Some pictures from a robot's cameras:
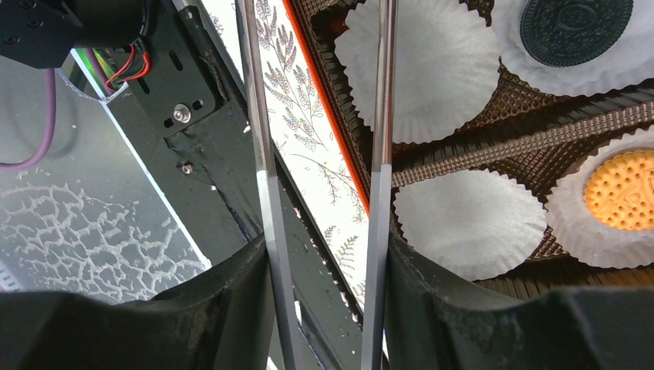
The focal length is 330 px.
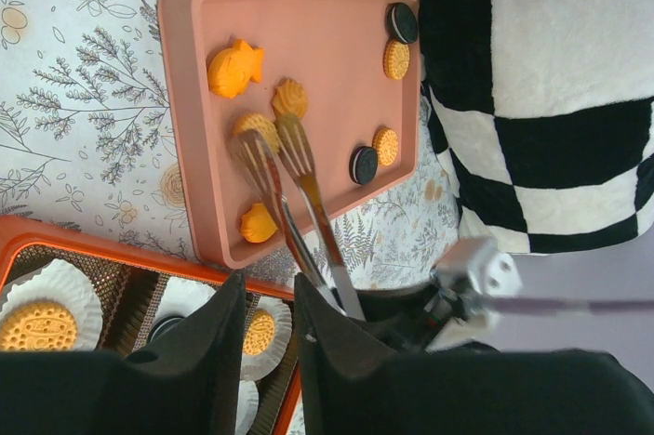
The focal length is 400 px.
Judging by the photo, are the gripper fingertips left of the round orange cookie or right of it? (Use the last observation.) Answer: right
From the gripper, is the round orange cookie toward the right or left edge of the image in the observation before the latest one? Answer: right
